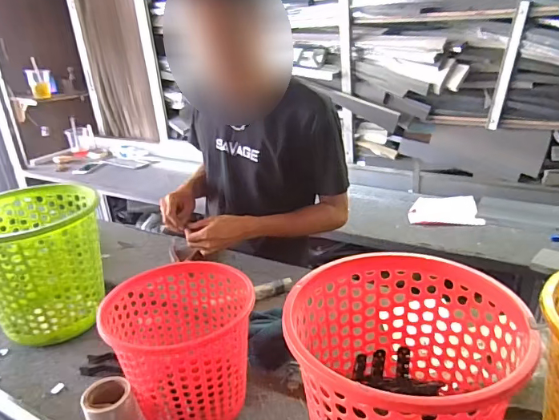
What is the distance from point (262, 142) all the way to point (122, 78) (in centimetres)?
197.3

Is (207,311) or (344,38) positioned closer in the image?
(207,311)

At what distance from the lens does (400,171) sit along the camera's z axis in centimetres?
189.3

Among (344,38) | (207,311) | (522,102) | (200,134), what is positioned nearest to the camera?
(207,311)

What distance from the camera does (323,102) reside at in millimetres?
1008

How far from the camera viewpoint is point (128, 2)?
2.490 m

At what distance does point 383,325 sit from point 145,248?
83.2 centimetres

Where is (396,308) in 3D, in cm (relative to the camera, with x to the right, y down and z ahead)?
(15.9, 13.3, 60.1)

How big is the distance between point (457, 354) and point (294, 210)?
647mm

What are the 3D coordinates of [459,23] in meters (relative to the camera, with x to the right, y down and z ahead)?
(0.687, -0.711, 1.718)

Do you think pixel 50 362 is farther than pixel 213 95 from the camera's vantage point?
No

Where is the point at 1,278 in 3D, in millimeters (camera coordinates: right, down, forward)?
(-472, 117, 771)

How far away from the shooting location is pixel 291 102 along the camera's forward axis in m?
1.024

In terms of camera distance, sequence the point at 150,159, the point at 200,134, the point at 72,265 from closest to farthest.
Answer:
1. the point at 72,265
2. the point at 200,134
3. the point at 150,159

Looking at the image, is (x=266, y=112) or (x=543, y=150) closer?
(x=266, y=112)

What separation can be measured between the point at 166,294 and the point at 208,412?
0.197m

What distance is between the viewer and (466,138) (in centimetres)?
177.4

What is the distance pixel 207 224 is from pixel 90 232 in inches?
11.03

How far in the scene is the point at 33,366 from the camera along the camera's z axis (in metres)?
0.832

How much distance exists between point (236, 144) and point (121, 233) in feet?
1.504

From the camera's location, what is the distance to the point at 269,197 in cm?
112.3

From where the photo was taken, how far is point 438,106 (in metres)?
1.767

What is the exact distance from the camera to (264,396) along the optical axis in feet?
2.320
